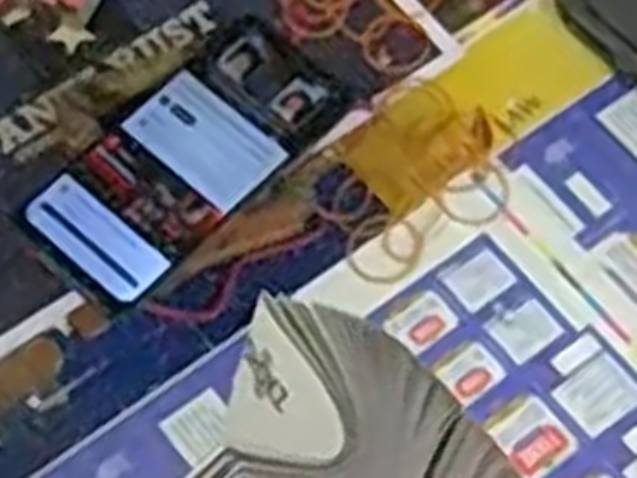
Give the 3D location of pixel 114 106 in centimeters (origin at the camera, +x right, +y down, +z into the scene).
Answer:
(-9.9, -6.4, 66.8)

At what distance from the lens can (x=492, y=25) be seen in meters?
0.749

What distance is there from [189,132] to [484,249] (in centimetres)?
15.8

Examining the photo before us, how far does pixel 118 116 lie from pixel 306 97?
91 mm

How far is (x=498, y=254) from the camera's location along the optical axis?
2.249ft

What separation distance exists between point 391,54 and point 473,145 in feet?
0.222

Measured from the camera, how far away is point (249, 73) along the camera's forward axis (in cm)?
66.4

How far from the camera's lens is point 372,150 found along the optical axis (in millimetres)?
708

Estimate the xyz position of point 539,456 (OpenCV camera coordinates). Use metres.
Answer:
(0.103, 0.101, 0.641)

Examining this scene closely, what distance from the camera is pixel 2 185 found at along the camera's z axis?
683 mm

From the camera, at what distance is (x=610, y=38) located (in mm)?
742

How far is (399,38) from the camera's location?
2.430 feet

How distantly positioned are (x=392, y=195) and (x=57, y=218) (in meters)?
0.173

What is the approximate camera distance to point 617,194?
707 mm

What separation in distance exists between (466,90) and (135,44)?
17.5 centimetres

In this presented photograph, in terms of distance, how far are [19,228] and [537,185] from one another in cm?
26.0

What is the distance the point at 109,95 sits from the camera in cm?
67.1

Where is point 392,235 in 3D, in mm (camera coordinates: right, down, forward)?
(37, -1, 685)

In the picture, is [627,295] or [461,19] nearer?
[627,295]
